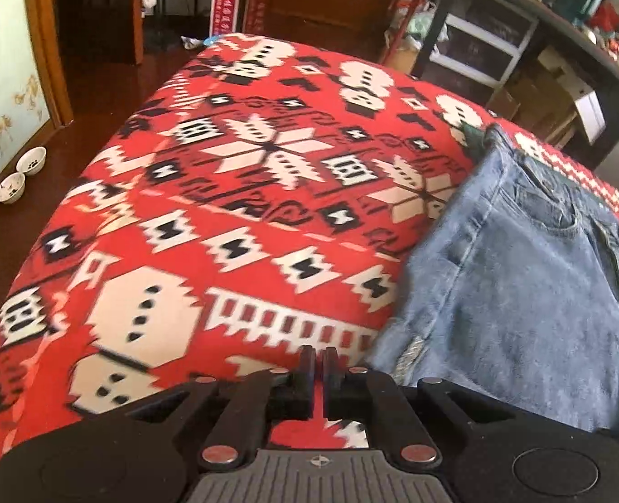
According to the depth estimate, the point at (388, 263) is 22.1 centimeters from the camera.
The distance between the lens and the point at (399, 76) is 41.3 centimeters.
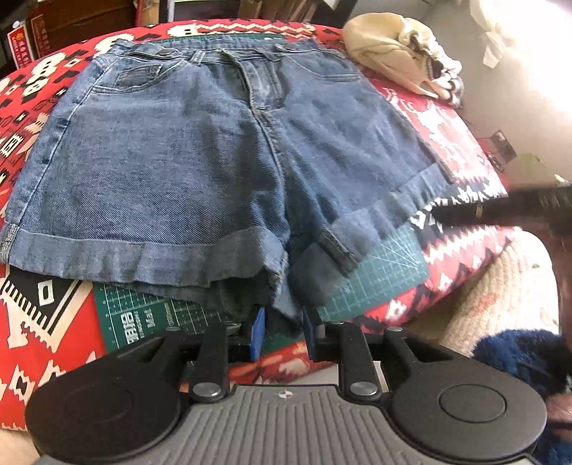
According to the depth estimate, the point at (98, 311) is 16.0 centimeters from the camera.
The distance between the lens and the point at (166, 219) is 19.3 centimeters.
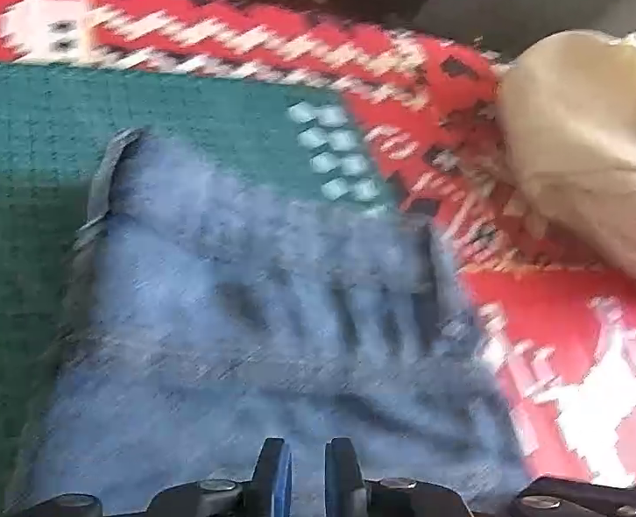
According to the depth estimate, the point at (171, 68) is 34.6 centimeters from the camera.
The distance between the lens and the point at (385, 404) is 24.6 centimeters.
